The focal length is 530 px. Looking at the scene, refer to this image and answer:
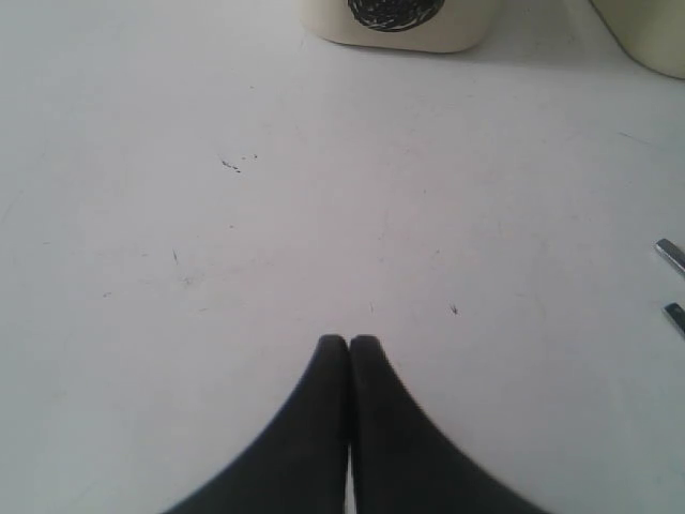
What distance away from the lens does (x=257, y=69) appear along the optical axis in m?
0.372

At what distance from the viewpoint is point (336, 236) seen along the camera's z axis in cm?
27.6

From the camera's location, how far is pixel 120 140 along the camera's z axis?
0.308 metres

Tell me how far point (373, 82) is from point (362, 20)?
1.77 inches

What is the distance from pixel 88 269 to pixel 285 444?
0.204m

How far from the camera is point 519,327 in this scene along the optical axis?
0.251 metres

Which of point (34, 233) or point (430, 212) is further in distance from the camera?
point (430, 212)

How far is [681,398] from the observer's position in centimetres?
23.5

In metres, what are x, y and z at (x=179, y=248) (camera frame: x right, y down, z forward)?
(-0.079, 0.008, 0.260)

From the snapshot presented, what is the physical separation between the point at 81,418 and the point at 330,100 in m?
0.241

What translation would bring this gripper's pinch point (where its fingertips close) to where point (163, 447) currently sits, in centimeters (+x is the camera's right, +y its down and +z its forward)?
(-6.8, 4.8, 7.8)

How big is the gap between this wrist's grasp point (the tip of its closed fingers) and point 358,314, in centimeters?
12.6

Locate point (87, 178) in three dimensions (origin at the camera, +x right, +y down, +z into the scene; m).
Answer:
(-0.136, -0.029, 0.285)

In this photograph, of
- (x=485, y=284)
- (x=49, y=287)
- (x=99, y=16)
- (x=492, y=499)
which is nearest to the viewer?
(x=492, y=499)

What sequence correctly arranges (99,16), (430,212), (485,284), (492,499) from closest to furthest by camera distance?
(492,499)
(485,284)
(430,212)
(99,16)

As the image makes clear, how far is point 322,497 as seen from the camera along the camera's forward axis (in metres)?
0.061

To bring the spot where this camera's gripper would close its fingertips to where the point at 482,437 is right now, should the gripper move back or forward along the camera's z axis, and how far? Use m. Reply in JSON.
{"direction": "forward", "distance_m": 0.094}

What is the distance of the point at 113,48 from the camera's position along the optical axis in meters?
0.371

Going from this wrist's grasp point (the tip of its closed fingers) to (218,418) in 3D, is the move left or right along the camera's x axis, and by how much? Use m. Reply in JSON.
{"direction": "left", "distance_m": 0.049}

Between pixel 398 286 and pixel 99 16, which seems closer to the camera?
pixel 398 286

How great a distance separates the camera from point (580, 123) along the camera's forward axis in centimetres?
36.9

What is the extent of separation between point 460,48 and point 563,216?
0.167 metres

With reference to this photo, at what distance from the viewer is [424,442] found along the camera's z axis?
0.075 m

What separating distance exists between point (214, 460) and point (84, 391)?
0.060 meters

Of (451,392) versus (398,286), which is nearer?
(451,392)

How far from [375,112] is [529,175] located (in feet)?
0.349

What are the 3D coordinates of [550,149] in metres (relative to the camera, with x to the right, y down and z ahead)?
(0.137, -0.055, 0.346)
